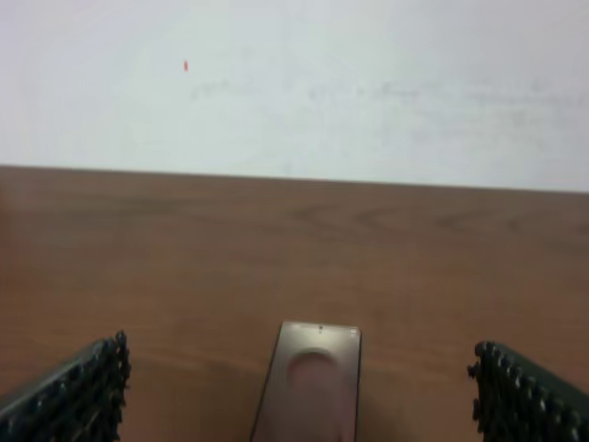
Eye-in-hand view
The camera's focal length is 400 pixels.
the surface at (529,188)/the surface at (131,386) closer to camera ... the surface at (131,386)
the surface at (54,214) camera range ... 55 cm
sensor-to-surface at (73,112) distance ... 60 cm
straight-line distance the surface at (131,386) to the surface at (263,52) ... 42 cm
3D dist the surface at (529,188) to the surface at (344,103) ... 33 cm
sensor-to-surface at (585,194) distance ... 61 cm
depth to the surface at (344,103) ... 56 cm
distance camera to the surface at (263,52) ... 53 cm
